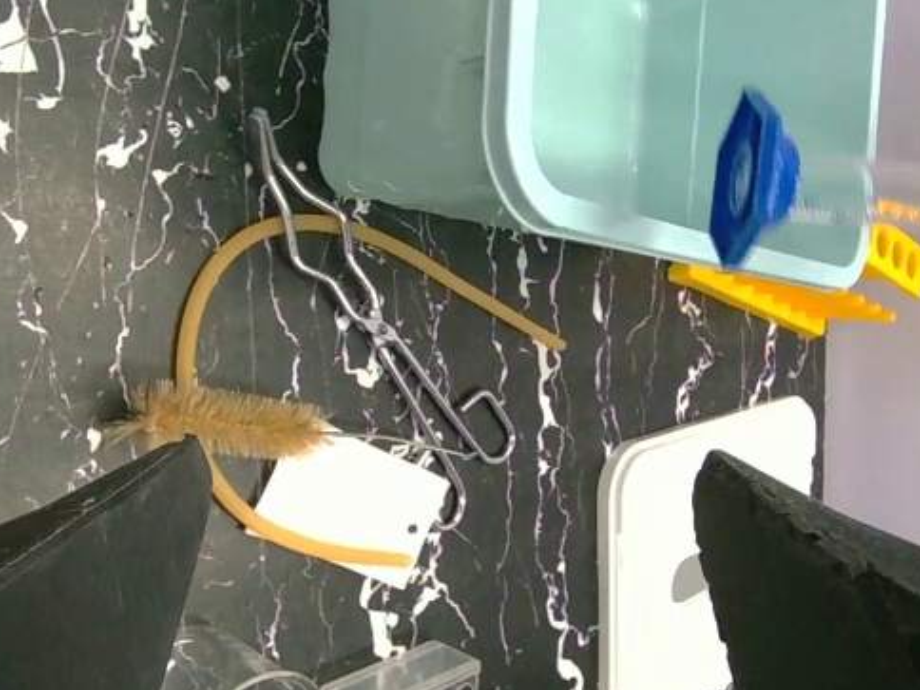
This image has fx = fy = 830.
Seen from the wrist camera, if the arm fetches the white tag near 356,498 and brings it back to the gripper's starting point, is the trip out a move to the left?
yes

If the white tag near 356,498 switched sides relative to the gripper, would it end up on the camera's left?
no

